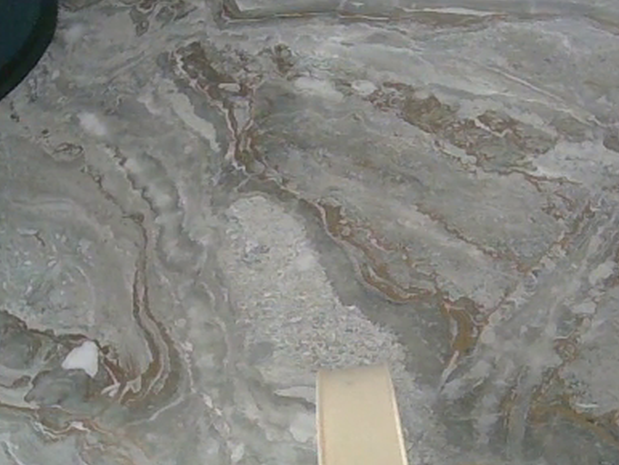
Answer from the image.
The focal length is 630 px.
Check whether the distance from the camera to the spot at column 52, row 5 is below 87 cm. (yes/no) Yes.
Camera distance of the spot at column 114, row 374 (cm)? 33 cm.
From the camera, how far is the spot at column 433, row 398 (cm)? 28 cm.
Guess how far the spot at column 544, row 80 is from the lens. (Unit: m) 0.38 m.
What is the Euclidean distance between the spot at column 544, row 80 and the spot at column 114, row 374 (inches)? 12 in.
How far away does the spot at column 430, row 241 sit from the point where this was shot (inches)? 13 in.
